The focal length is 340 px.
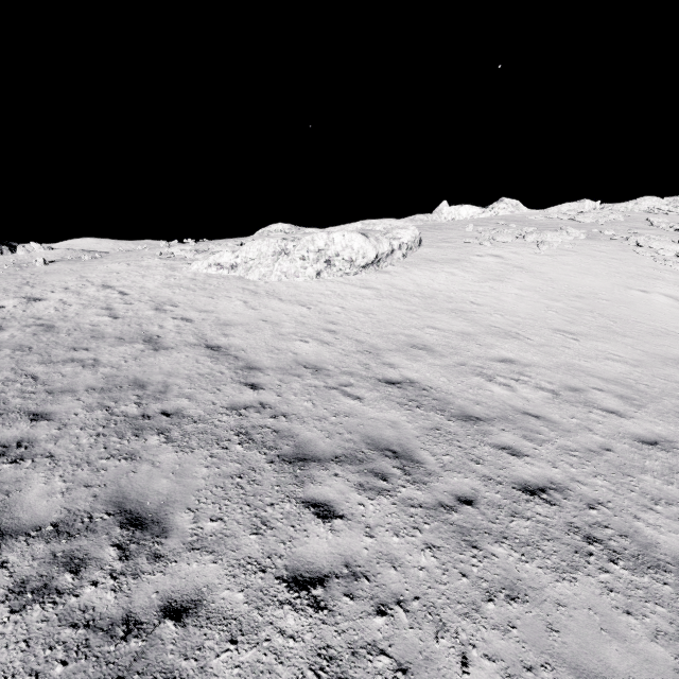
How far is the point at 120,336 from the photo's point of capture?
37.0 ft

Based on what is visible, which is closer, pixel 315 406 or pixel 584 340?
pixel 315 406

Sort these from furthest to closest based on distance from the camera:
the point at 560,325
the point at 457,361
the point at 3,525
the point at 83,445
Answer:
1. the point at 560,325
2. the point at 457,361
3. the point at 83,445
4. the point at 3,525

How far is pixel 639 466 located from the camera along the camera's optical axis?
675 centimetres

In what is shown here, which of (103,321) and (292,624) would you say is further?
(103,321)

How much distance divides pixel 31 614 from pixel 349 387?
648 centimetres

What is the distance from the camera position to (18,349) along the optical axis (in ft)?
32.3

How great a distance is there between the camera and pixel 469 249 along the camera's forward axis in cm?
2384

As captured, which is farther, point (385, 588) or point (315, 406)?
point (315, 406)

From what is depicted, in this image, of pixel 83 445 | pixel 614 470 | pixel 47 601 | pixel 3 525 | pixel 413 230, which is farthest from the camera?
pixel 413 230

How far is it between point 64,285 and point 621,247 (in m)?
35.1

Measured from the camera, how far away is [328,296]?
55.6 ft

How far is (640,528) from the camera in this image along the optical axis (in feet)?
17.2

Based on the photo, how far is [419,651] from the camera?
3.36 meters

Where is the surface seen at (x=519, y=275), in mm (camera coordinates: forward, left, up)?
(19750, -10461, 3734)

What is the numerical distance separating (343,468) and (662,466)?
6.54 meters

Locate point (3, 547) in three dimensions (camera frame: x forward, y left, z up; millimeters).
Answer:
(3930, 3887, -2413)

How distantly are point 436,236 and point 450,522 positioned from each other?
2565 centimetres

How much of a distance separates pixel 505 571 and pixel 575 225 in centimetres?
3455

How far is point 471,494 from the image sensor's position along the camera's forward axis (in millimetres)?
5488

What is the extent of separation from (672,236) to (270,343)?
112 ft

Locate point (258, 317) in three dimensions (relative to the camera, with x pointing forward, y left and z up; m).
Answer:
(13.79, 3.30, 0.88)

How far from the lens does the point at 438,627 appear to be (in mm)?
3586
